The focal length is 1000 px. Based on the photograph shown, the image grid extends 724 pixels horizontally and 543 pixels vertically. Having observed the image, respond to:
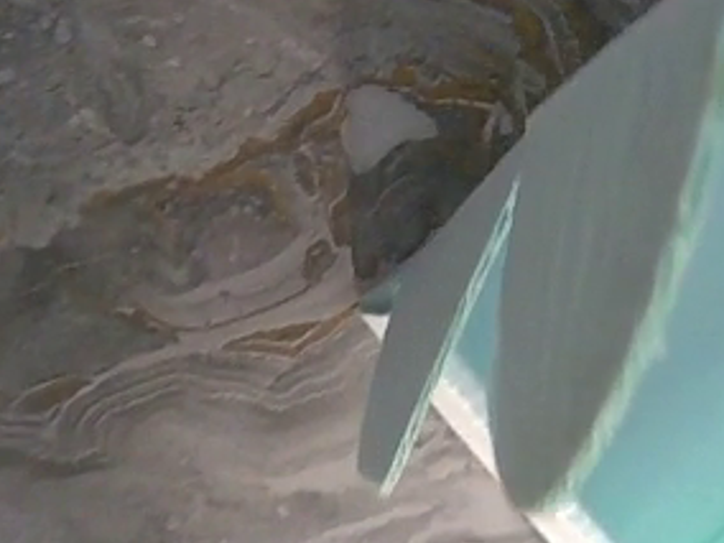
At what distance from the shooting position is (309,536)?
22.4cm

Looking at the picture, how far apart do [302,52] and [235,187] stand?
3.4cm

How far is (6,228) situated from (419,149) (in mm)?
93

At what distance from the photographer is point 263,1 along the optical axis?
0.226 metres

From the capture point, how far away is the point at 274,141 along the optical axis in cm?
22.5

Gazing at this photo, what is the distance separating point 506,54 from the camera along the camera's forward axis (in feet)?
0.773

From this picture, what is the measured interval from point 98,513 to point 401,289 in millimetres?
83

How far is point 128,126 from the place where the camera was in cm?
21.9

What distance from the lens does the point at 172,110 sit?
22.1 cm

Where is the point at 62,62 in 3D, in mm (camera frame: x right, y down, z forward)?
(-65, -45, 217)

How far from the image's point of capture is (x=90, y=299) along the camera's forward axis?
0.217 metres

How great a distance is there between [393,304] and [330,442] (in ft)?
0.115

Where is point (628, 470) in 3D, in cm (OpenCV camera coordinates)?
(6.3, 4.8, 23.8)

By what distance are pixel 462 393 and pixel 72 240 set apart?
9.0cm

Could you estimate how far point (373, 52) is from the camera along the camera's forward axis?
230 mm

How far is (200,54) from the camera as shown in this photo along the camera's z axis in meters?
0.223

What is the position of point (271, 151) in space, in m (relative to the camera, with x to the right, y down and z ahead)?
(-0.020, -0.026, 0.225)

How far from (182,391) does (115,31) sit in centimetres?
8.0
